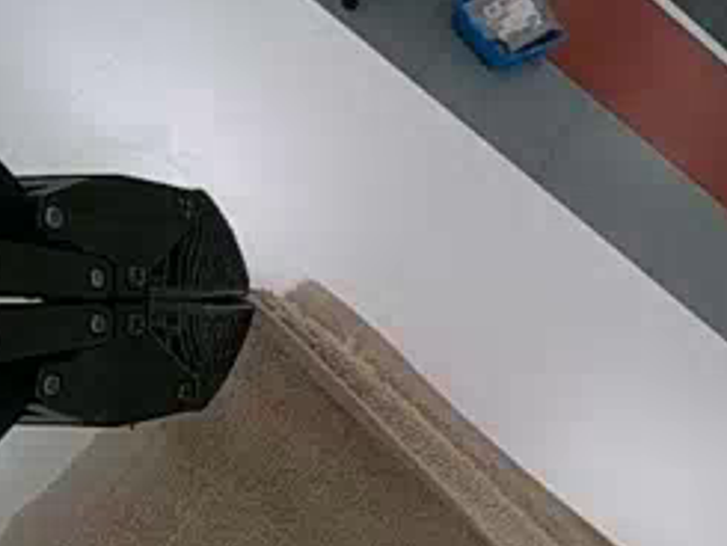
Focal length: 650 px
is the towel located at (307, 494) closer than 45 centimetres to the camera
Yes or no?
Yes

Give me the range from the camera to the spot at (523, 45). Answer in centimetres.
Roughly 177.5 centimetres from the viewpoint.

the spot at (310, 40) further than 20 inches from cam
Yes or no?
No

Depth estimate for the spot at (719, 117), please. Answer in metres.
It's roughly 2.177 metres from the lens.

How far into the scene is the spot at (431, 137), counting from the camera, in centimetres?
37.9 centimetres, roughly.

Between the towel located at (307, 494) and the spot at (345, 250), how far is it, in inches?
Roughly 4.7 inches in a straight line.

